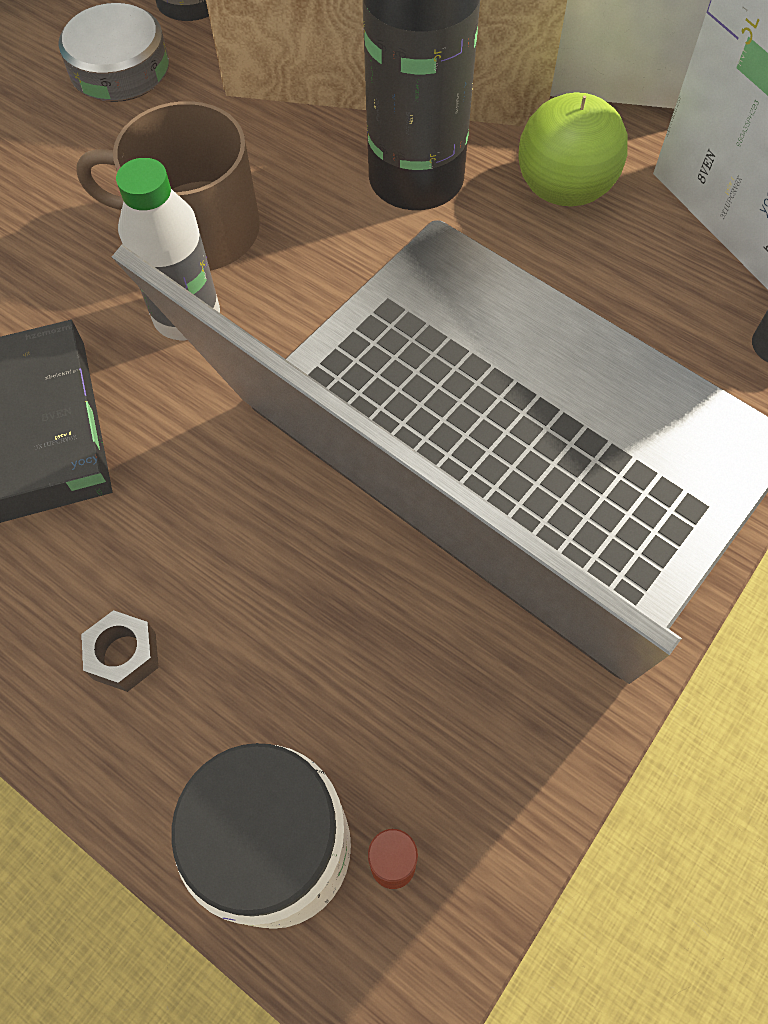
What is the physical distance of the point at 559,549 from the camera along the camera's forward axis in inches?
21.70

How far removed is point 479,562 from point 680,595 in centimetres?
13.4

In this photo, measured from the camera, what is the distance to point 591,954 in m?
1.067

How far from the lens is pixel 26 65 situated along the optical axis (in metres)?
0.771

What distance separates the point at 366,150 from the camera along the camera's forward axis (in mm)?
721

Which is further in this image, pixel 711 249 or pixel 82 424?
pixel 711 249

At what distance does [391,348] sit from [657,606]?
0.811 ft

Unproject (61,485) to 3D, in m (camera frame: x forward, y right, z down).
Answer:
(0.560, -0.202, -0.017)

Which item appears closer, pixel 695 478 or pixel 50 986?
pixel 695 478

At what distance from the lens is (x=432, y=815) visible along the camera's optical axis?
494 mm

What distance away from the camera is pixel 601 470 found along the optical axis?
0.574 m

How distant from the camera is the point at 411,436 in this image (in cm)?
58.7

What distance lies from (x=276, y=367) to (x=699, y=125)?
16.59 inches

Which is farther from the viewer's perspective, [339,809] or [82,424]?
[82,424]

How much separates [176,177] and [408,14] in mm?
232

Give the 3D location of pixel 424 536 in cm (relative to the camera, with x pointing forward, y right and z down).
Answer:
(56.9, 2.6, 1.6)

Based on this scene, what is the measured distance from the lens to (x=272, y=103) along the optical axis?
0.747 m
